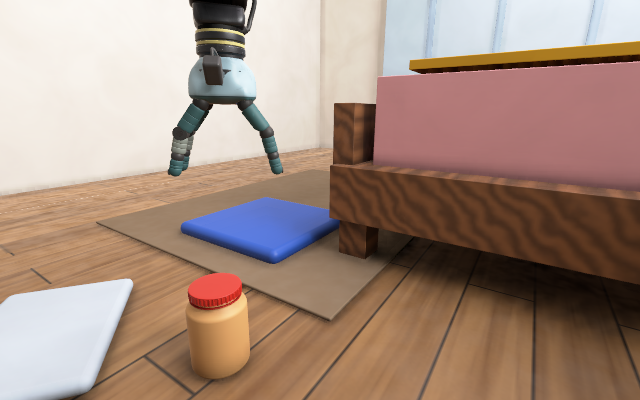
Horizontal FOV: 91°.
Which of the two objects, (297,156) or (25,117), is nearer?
(25,117)

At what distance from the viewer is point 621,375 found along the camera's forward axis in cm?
47.5

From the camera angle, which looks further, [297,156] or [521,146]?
[297,156]

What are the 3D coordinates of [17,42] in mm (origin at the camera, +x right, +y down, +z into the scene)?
(-1351, -704, 1415)

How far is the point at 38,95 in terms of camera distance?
4.926 ft

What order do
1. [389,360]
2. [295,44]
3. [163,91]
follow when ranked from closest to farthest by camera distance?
1. [389,360]
2. [163,91]
3. [295,44]

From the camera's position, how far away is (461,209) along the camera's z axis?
0.643 meters

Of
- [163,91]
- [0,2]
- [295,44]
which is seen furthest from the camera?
[295,44]

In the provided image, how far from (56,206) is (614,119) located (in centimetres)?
175.3

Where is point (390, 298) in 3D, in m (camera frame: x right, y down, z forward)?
(0.149, 0.208, 0.668)

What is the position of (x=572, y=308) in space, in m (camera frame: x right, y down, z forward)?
(0.509, 0.219, 0.638)

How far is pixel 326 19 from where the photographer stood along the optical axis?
124.99 inches

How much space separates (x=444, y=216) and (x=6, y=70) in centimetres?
190.3

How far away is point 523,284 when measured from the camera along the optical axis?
0.727 metres

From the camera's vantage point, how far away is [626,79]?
52.2cm

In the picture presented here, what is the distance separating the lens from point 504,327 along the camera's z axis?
22.84 inches

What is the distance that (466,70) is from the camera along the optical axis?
70.9cm

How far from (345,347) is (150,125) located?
1.934 metres

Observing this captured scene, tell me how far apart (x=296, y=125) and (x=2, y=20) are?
2117 millimetres

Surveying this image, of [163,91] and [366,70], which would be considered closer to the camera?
[163,91]

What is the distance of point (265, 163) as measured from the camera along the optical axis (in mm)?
2411

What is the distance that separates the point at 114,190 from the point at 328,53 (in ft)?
8.142

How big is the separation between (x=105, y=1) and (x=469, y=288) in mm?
2145
